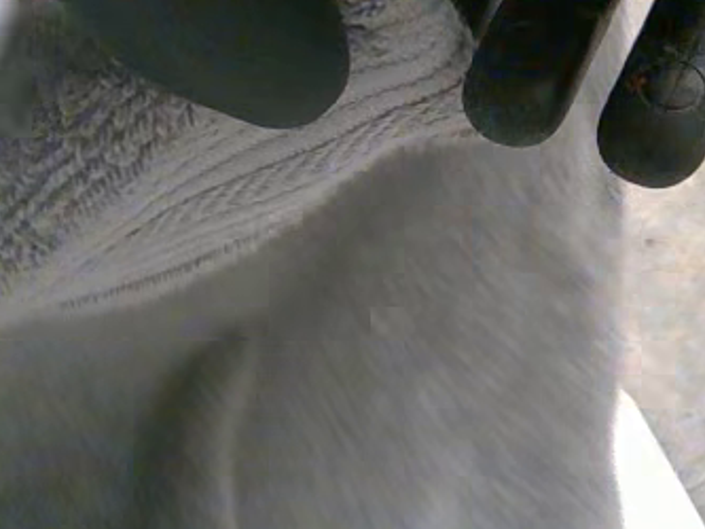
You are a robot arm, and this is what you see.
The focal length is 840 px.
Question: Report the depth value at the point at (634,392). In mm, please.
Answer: About 801 millimetres.

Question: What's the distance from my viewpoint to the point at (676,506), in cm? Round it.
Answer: About 70 centimetres.

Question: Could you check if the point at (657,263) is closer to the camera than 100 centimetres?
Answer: Yes.

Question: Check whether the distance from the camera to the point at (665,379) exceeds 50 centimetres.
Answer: Yes.

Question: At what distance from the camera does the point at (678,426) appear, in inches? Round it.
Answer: About 30 inches.

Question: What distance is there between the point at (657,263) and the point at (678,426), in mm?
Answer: About 156 millimetres.

